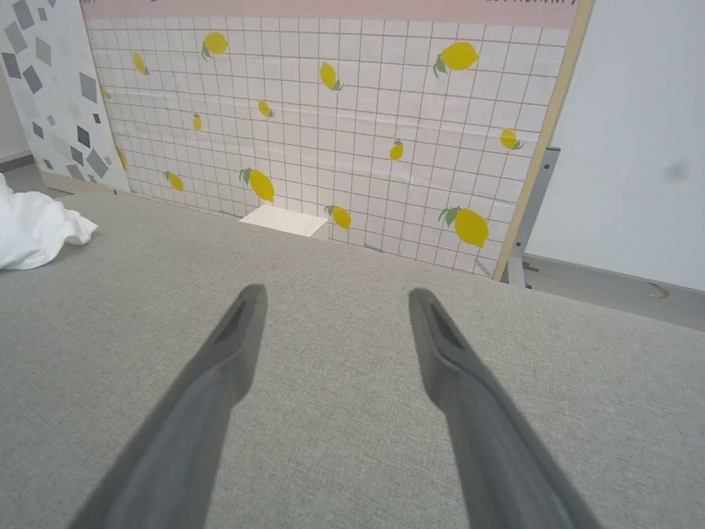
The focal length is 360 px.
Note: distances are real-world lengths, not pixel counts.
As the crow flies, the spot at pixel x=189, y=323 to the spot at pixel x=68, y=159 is 1428 mm.
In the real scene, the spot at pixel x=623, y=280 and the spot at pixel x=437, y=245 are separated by 530 mm, point to point.
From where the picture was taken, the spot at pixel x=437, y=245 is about 945 mm away.
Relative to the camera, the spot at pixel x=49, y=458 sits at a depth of 208 mm.
